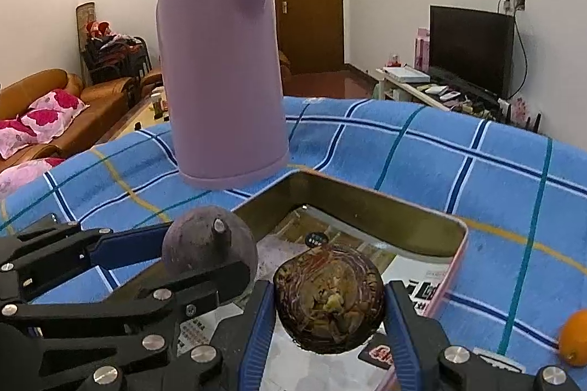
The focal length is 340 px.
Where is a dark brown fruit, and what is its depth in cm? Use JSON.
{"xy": [330, 289], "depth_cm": 10.7}
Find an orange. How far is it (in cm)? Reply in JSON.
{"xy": [586, 333], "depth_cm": 14.9}
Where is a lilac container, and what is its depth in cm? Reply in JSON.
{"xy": [214, 17], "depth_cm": 25.9}
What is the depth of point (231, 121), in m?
0.32
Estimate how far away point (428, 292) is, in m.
0.21
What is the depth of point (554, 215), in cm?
24.8
